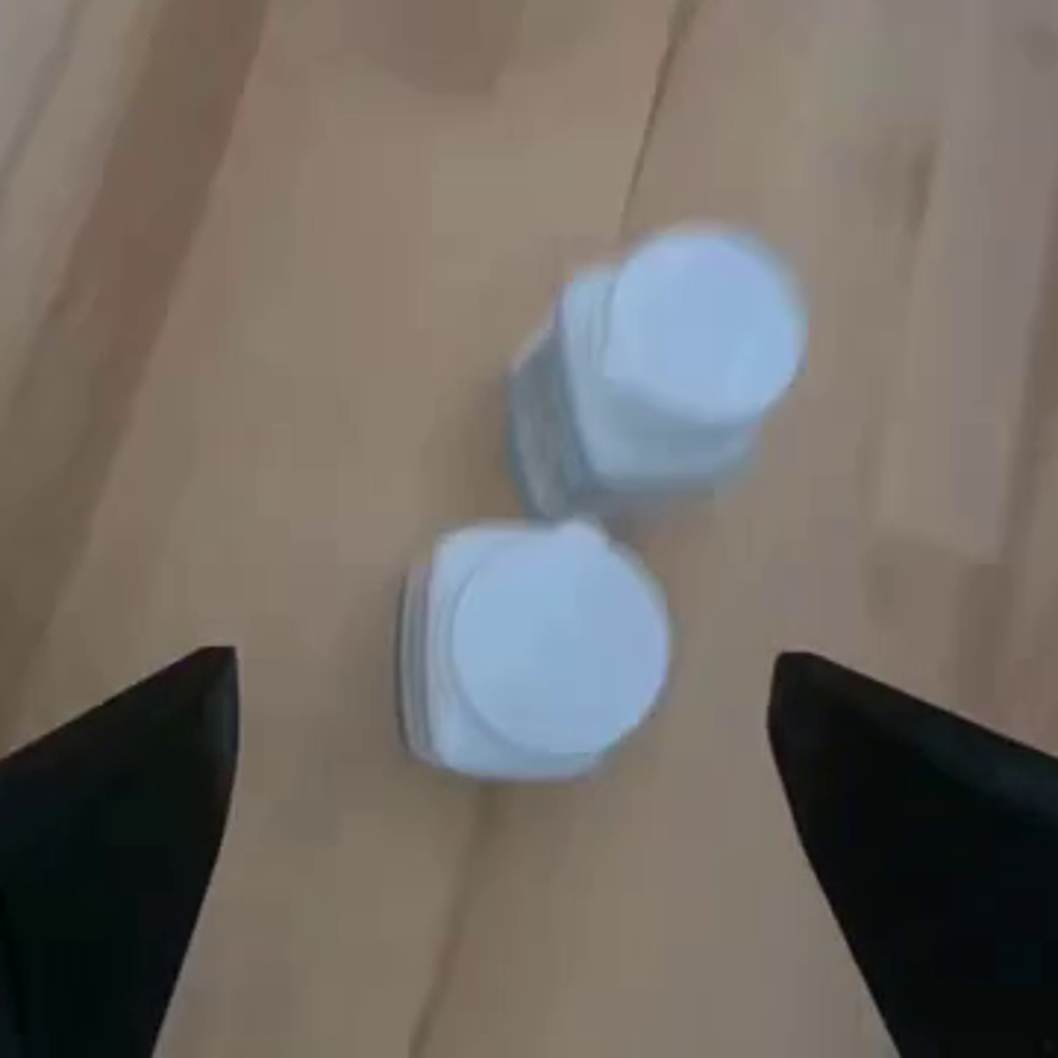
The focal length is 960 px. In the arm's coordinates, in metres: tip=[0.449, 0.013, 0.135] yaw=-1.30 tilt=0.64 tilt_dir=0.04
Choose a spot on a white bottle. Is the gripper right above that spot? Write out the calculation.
White bottle: pixel (656, 368)
Spot straight below the gripper: (431, 741)
Error right in the picture ≈ 0.039 m
Error up in the picture ≈ 0.067 m
Picture right, in the arm's axes = (cos(yaw), sin(yaw)) = (cos(-1.30), sin(-1.30)) = (0.267, -0.964)
Picture up, in the arm's axes = (-sin(yaw), cos(yaw)) = (0.964, 0.267)
Move = error right * picture right + error up * picture up = 0.039 * (0.267, -0.964) + 0.067 * (0.964, 0.267) = (0.075, -0.020) m
Goal = tip + move = (0.449, 0.013) + (0.075, -0.020) = (0.524, -0.007) m
Length of the move = sqrt(0.075^2 + (-0.020)^2) = 0.078 m
Lined up (within 0.02 m)? 0.078 >= 0.02, so no
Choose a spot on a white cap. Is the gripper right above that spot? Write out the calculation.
White cap: pixel (559, 615)
Spot straight below the gripper: (431, 741)
Error right in the picture ≈ 0.020 m
Error up in the picture ≈ 0.020 m
Picture right, in the arm's axes = (cos(yaw), sin(yaw)) = (cos(-1.30), sin(-1.30)) = (0.267, -0.964)
Picture up, in the arm's axes = (-sin(yaw), cos(yaw)) = (0.964, 0.267)
Move = error right * picture right + error up * picture up = 0.020 * (0.267, -0.964) + 0.020 * (0.964, 0.267) = (0.025, -0.014) m
Goal = tip + move = (0.449, 0.013) + (0.025, -0.014) = (0.474, -0.001) m
Length of the move = sqrt(0.025^2 + (-0.014)^2) = 0.029 m
Lined up (within 0.02 m)? 0.029 >= 0.02, so no
